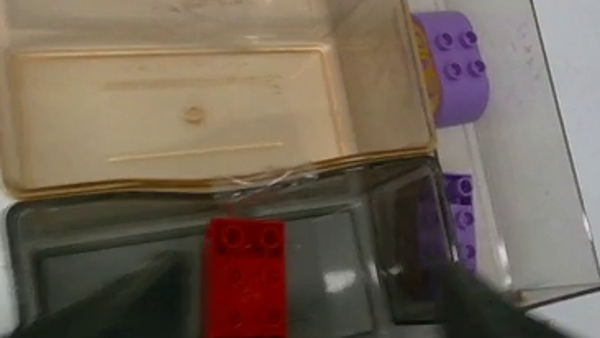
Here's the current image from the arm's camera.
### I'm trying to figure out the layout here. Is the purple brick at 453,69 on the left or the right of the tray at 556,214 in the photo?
Left

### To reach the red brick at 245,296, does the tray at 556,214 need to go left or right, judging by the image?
Left

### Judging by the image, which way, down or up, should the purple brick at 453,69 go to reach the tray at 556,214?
Down

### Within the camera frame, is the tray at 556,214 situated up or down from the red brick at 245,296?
Up

